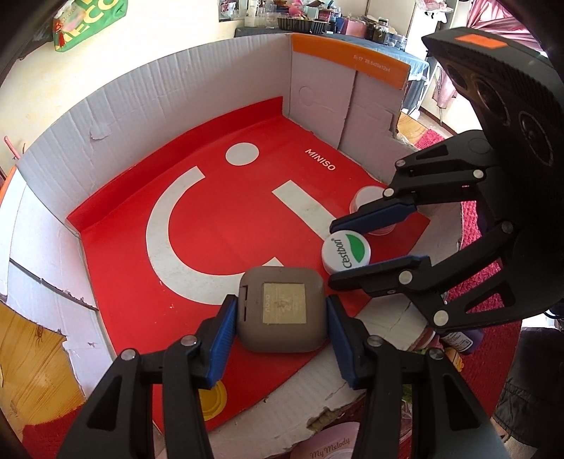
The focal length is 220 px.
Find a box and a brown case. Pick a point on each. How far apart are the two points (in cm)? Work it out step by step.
Box: pixel (141, 92), depth ~ 10.9 cm
Brown case: pixel (281, 308), depth ~ 10.4 cm
Difference in the image plane ~ 18.5 cm
Depth difference = 10.9 - 10.4 = 0.5 cm
Total distance = sqrt(difference in the image plane**2 + depth difference**2) = sqrt(18.5**2 + 0.5**2) = 18.5 cm
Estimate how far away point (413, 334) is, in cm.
7.7
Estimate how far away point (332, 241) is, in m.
0.133
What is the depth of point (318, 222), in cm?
15.5
